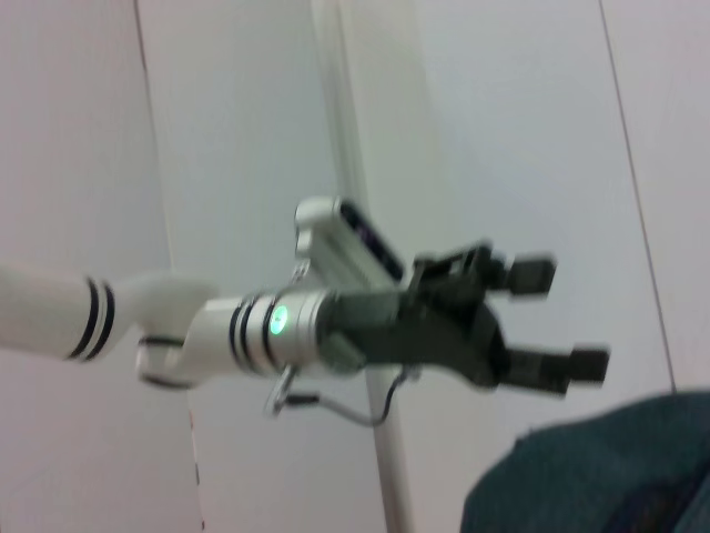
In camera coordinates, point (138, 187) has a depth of 1168 millimeters.
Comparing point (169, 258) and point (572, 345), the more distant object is point (169, 258).
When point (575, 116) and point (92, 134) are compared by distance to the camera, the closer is point (575, 116).
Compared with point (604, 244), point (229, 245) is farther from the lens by 513 millimeters.
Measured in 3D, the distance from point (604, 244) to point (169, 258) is 766 millimeters.
